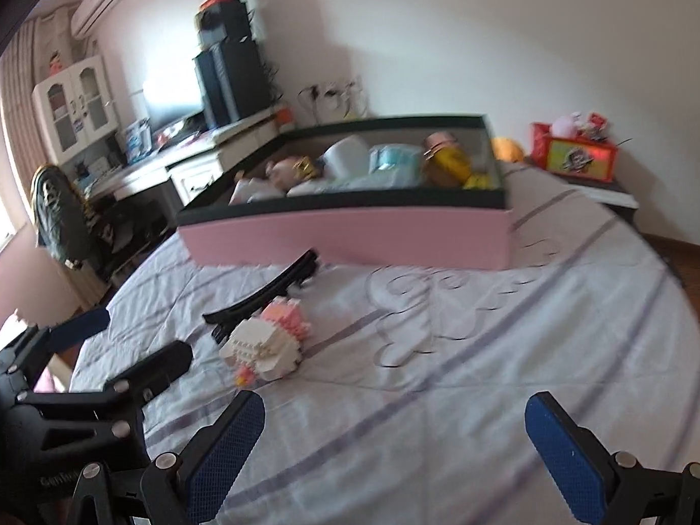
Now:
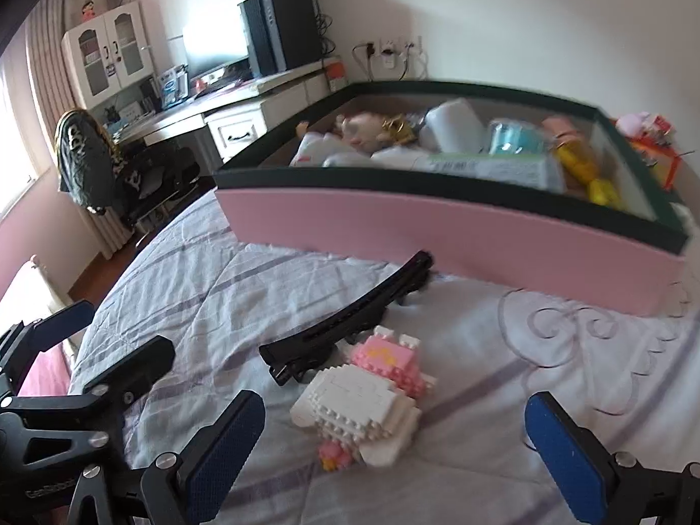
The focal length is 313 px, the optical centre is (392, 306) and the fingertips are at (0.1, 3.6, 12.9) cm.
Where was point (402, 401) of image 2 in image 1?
[281, 333]
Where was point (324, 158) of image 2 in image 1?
[249, 196]
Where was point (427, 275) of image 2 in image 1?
[316, 265]
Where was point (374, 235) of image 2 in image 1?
[285, 246]
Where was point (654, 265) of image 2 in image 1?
[489, 223]
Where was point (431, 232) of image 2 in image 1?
[316, 235]
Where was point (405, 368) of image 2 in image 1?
[289, 317]
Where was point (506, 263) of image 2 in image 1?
[376, 248]
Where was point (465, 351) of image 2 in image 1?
[338, 310]
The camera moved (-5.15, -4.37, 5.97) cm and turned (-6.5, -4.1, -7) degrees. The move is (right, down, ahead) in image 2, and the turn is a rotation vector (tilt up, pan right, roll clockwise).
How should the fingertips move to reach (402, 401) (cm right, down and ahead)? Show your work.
Match in image 1: (281, 333)
Lens distortion: small
With the camera's turn undone = (281, 333) rotated by (6.5, 4.1, 7) degrees = (305, 285)
Shift in y = 285 - 401 = -116 px
Pixels from centre = 285 - 306 = -21 px
Depth = (focal length × move down - pixels from centre × move ahead) / shift = (313 × (-4.37) - (-21) × 5.97) / (-116) = (-1367.81 - (-125.37)) / (-116) = -1242.44 / (-116) = 10.7 cm
Right of the camera ≈ 0.3 cm
Down from the camera ≈ 3.4 cm
Offset = (right, down, depth) - fingertips = (0.3, 3.4, 10.7) - (0.1, 3.6, 12.9) = (0.2, -0.2, -2.2) cm
Between the fingers? yes
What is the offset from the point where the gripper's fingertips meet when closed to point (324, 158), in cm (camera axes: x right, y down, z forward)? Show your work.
Match in image 1: (249, 196)
Lens distortion: too large to triangulate
Estimated depth ≈ 18.4 cm
Right of the camera ≈ -4.4 cm
Down from the camera ≈ -9.6 cm
Offset = (right, down, depth) - fingertips = (-4.4, -9.6, 18.4) - (0.1, 3.6, 12.9) = (-4.5, -13.2, 5.5) cm
Between the fingers? no
